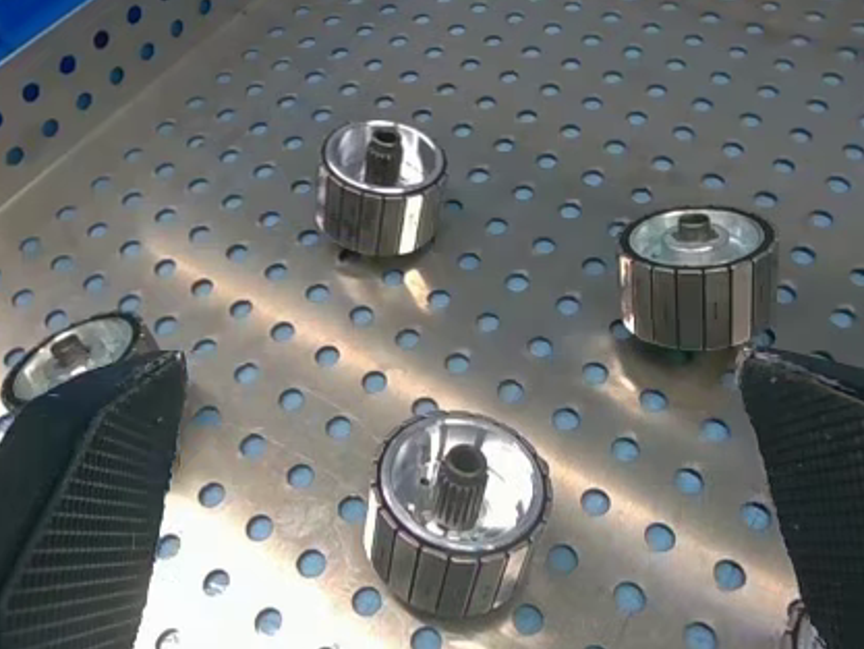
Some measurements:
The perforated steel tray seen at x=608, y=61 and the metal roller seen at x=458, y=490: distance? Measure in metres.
0.206 m

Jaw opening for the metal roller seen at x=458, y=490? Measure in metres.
0.035 m

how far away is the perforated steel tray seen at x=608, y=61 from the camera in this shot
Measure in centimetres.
31.1 cm

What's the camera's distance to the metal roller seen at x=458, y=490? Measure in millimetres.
167 mm

